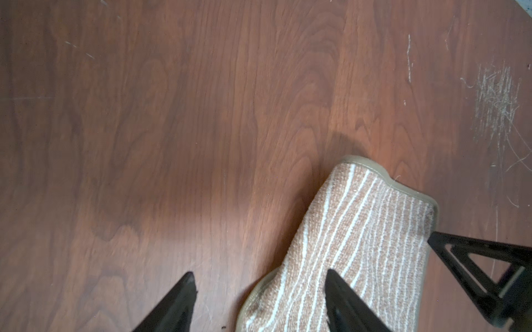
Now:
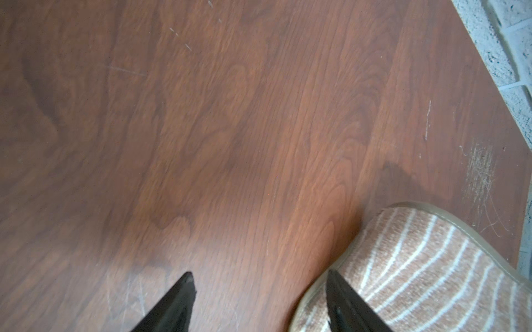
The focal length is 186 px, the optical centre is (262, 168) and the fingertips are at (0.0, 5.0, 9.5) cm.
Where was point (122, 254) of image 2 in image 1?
[75, 270]
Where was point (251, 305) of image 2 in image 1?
[222, 296]
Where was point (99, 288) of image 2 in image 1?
[59, 304]
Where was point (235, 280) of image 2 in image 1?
[198, 275]
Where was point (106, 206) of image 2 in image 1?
[47, 230]
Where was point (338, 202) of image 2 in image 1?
[304, 176]
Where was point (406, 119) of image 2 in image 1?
[378, 65]
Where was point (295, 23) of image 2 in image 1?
out of view
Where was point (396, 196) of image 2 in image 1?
[378, 154]
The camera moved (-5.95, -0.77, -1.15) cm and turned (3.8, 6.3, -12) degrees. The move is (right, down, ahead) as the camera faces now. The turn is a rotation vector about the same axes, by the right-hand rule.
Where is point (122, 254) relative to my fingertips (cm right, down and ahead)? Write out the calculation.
Same point in image 1: (75, 270)
Lens distortion: small
Without the rotation = (75, 270) rotated by (-3.8, -6.3, 12) degrees = (-3, 251)
Shift in x = -3 - 122 = -125 px
Pixels from centre = -3 - 262 = -265 px
Depth = (focal length * move right - pixels from centre * move ahead) / shift = (186 * (-5.95) - (-265) * (-1.15)) / (-125) = (-1106.7 - 304.75) / (-125) = -1411.45 / (-125) = 11.3 cm
Right of the camera ~ -8.5 cm
Down from the camera ~ 4.9 cm
Offset = (right, down, depth) - fingertips = (-8.5, 4.9, 11.3) - (0.0, 5.0, 9.5) = (-8.5, -0.1, 1.8) cm
Between the fingers? no
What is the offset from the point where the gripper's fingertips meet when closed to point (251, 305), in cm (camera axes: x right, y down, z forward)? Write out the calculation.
Same point in image 1: (222, 296)
Lens distortion: small
Without the rotation = (222, 296) rotated by (-3.8, -6.3, 12) degrees = (168, 306)
Shift in x = 168 - 251 = -83 px
Pixels from centre = 168 - 262 = -94 px
Depth = (focal length * move right - pixels from centre * move ahead) / shift = (186 * (-5.95) - (-94) * (-1.15)) / (-83) = (-1106.7 - 108.1) / (-83) = -1214.8 / (-83) = 14.6 cm
Right of the camera ~ -0.9 cm
Down from the camera ~ 10.0 cm
Offset = (right, down, depth) - fingertips = (-0.9, 10.0, 14.6) - (0.0, 5.0, 9.5) = (-0.9, 5.0, 5.1) cm
Between the fingers? no
